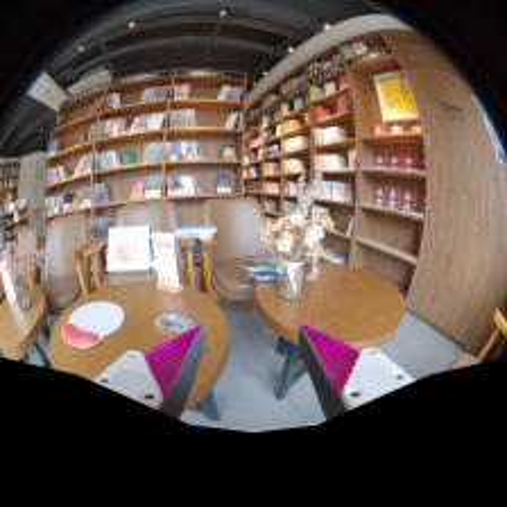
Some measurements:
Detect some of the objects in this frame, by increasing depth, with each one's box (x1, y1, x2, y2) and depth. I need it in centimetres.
white sign stand: [152, 233, 183, 294], 64.0 cm
glass vase: [278, 258, 306, 301], 64.2 cm
blue book: [244, 256, 278, 274], 84.7 cm
white framed picture: [106, 226, 152, 272], 107.6 cm
brown leather chair: [84, 201, 195, 287], 120.9 cm
red box: [387, 122, 405, 134], 128.1 cm
brown leather chair: [201, 197, 267, 299], 140.3 cm
red box: [398, 188, 416, 210], 145.0 cm
red box: [387, 152, 403, 170], 149.2 cm
red box: [371, 122, 387, 136], 152.8 cm
red box: [387, 186, 401, 208], 162.5 cm
red box: [373, 152, 389, 167], 168.5 cm
red box: [373, 186, 389, 206], 176.8 cm

